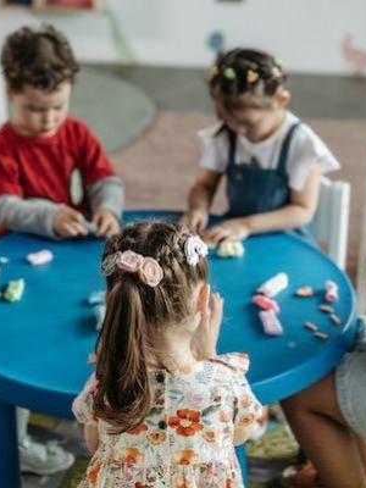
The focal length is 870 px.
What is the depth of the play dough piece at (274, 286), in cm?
171.2
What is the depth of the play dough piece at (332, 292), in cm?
170.7
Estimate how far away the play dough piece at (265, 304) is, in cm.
164.5
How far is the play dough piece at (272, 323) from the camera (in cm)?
158.0
